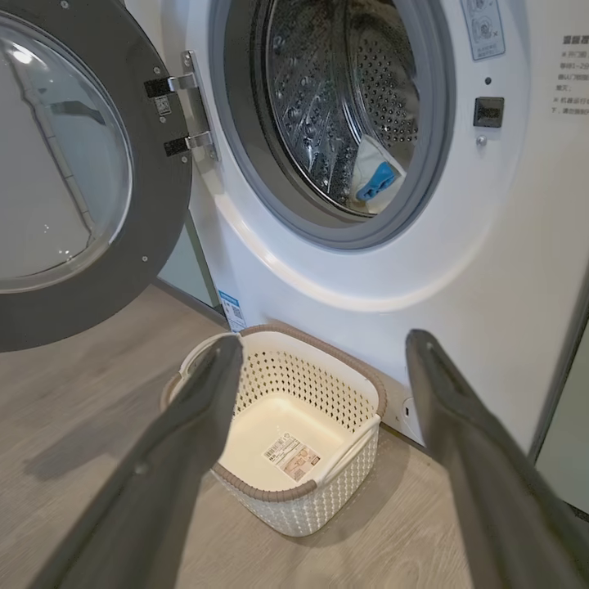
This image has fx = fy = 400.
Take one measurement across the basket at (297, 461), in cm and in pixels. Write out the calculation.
Physical size ~ 26.7 cm
Opposite edges: (292, 536), (306, 333)
Size in pixels = sqrt((306 - 292)**2 + (536 - 333)**2) = 203 px
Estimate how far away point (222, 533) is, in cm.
51.7
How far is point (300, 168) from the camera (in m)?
0.58
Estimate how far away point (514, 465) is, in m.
0.07
